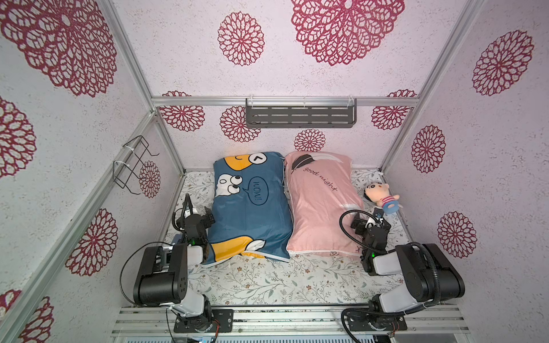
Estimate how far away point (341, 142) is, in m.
1.157
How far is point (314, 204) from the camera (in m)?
0.903
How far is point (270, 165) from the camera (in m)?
1.130
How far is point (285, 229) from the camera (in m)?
0.916
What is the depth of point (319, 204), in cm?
90.4
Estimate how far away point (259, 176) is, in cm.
108.9
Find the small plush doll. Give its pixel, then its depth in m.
(377, 191), 1.038 m
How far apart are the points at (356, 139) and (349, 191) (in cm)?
33.4
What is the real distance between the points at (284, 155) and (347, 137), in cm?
35.0
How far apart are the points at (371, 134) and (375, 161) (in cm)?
20.1
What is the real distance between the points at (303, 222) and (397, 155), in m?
0.707
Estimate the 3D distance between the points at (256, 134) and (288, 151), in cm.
21.1
